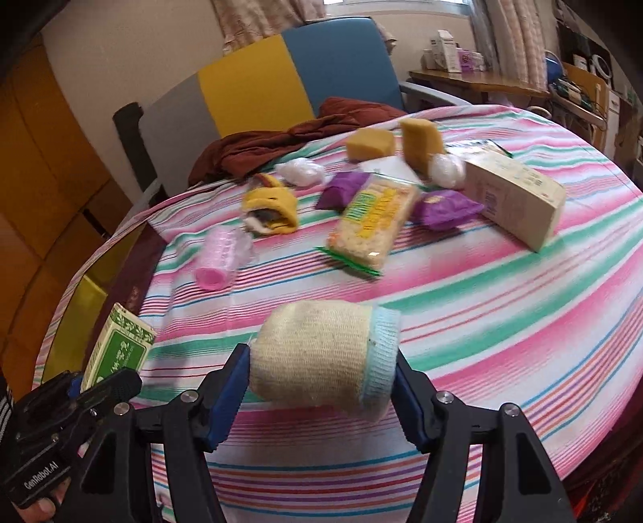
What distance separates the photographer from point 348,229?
201 mm

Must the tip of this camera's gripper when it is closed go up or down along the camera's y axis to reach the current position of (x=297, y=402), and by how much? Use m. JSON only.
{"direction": "down", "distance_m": 0.020}

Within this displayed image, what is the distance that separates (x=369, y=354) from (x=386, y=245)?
11.3 cm

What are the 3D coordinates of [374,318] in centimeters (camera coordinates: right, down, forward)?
(2.6, 1.7, 10.7)

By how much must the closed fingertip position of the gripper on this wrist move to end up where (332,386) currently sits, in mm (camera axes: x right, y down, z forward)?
(6, 8, -33)

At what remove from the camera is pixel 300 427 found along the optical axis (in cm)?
13.1

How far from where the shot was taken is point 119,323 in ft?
0.351

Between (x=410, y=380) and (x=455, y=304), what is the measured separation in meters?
0.093

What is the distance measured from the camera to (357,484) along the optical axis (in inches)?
3.94

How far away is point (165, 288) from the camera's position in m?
0.276

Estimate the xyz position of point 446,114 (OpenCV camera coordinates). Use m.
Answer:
(0.258, -0.327, 0.354)

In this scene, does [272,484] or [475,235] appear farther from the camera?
[475,235]

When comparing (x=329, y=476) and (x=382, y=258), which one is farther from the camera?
(x=382, y=258)

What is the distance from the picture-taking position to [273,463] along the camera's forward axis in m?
0.118

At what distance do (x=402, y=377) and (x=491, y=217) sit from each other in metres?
0.191

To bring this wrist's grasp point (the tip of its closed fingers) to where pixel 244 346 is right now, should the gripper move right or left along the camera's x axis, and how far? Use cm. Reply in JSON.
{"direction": "left", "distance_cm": 3.5}

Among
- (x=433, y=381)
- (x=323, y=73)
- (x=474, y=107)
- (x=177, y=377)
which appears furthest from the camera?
(x=323, y=73)

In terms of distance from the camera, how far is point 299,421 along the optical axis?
134mm

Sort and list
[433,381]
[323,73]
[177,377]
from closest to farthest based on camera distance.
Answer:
[433,381], [177,377], [323,73]

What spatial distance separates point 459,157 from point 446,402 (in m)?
0.250

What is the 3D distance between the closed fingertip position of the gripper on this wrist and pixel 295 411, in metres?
0.048

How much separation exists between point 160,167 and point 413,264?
3.882 ft

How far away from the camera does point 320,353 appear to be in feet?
0.328

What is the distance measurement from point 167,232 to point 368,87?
88.6 centimetres

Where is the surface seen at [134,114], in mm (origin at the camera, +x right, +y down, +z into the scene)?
(-920, -842, 773)

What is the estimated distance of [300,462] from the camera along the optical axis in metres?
0.115
